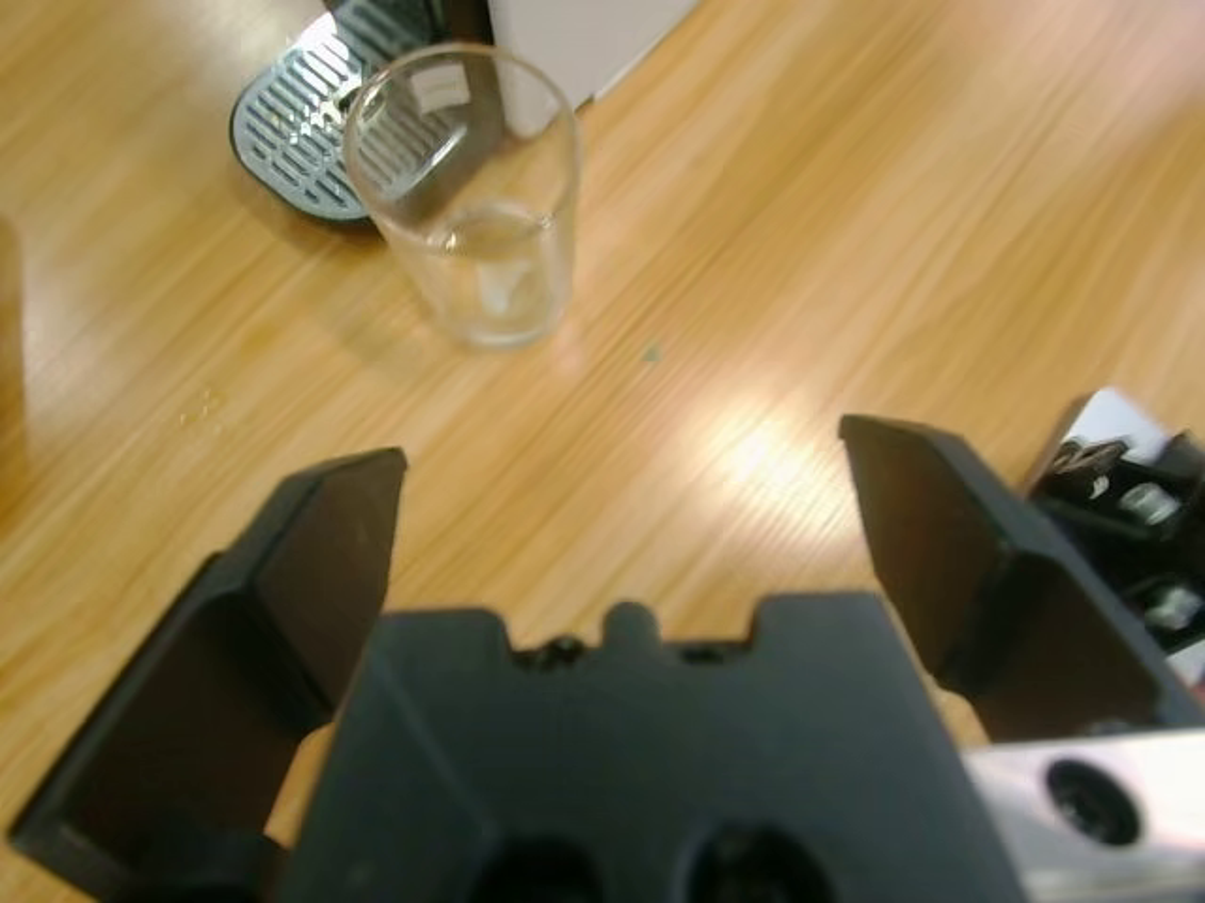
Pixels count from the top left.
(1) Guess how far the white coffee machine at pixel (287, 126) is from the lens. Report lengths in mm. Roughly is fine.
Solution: 227 mm
